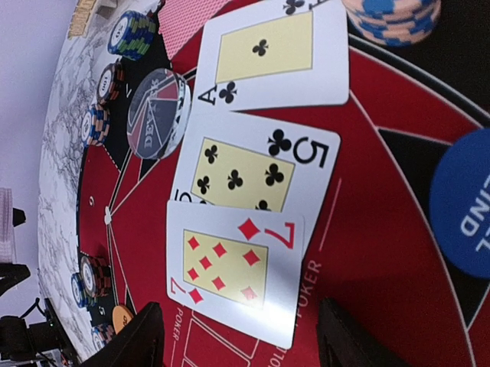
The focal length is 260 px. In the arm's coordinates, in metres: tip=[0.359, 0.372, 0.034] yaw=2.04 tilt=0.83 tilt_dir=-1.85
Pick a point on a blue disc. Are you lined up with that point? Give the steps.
Blue disc: at (460, 189)
Spot straight below the gripper: (270, 299)
Error right in the image ≈ 0.075 m
Error up in the image ≈ 0.046 m
Image right, in the arm's axes = (cos(yaw), sin(yaw)) = (cos(2.04), sin(2.04)) = (-0.452, 0.892)
Image up, in the arm's axes = (-sin(yaw), cos(yaw)) = (-0.892, -0.452)
Move = error right * image right + error up * image up = 0.075 * (-0.452, 0.892) + 0.046 * (-0.892, -0.452) = (-0.075, 0.046) m
New position = tip + move = (0.359, 0.372) + (-0.075, 0.046) = (0.284, 0.418) m
Length of the move = sqrt((-0.075)^2 + 0.046^2) = 0.088 m
Lined up (within 0.02 m)? 0.088 >= 0.02, so no
